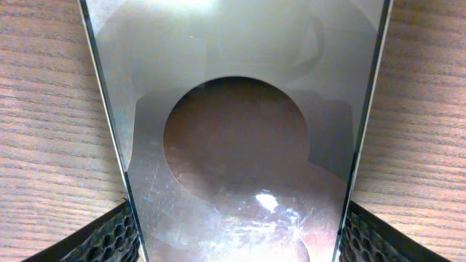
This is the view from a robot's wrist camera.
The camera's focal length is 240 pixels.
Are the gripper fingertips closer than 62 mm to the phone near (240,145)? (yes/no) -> yes
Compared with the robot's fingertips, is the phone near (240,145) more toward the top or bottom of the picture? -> top
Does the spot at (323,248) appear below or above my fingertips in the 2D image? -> below
